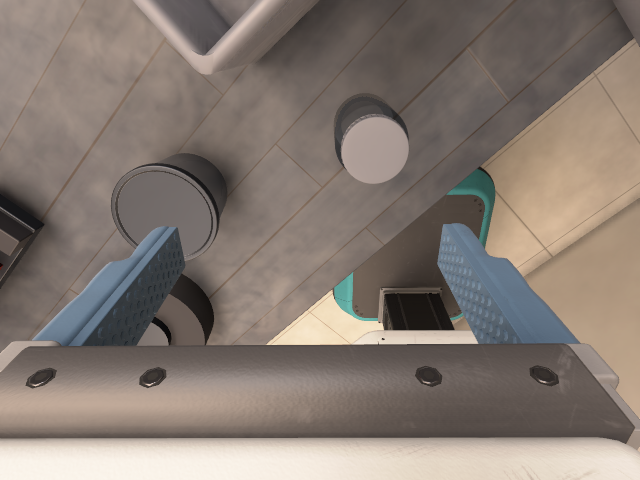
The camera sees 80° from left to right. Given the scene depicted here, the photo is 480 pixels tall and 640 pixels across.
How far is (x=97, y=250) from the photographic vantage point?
1.750 feet

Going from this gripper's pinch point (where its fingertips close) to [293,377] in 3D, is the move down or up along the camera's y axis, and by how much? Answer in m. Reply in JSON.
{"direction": "down", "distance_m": 0.023}

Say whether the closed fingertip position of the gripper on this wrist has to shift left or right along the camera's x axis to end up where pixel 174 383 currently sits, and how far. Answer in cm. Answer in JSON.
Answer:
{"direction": "left", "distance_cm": 2.2}

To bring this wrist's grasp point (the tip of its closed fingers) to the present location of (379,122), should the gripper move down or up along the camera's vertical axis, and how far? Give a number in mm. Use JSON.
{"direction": "up", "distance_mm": 102}

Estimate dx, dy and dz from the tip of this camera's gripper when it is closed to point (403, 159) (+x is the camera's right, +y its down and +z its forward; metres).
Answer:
(0.078, -0.073, 0.171)

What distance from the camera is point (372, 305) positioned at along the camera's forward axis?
1146 mm

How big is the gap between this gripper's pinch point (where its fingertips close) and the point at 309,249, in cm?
36.3

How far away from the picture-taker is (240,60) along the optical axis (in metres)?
0.307

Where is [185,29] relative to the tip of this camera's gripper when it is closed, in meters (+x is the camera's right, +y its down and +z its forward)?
(-0.087, -0.145, 0.093)

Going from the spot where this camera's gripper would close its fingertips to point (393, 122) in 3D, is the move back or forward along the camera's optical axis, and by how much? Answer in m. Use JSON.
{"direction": "forward", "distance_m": 0.156}

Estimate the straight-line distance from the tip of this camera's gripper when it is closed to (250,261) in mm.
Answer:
386

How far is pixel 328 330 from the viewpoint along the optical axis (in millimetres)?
1541

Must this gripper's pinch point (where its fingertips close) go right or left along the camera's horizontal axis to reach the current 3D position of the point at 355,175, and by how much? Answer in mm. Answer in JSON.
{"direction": "right", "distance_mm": 36}

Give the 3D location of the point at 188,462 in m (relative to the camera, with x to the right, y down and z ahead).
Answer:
(-0.019, 0.032, 0.054)

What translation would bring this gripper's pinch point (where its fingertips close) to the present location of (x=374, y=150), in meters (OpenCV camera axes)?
(0.052, -0.081, 0.168)

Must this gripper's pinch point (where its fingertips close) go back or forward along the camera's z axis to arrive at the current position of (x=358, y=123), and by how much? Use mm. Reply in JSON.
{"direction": "forward", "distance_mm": 157}

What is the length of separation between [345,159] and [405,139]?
0.054 metres

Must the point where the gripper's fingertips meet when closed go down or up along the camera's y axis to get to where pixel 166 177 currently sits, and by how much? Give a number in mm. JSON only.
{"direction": "up", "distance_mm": 67}

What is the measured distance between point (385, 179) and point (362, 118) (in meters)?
0.057

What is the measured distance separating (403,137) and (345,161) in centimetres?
5.4
